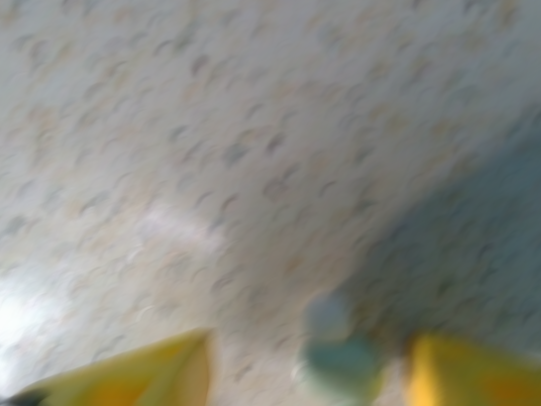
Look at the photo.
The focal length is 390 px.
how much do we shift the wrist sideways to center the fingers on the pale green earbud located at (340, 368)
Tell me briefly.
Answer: It comes to 0.008 m to the right.
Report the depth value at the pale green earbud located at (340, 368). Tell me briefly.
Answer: About 0.093 m.
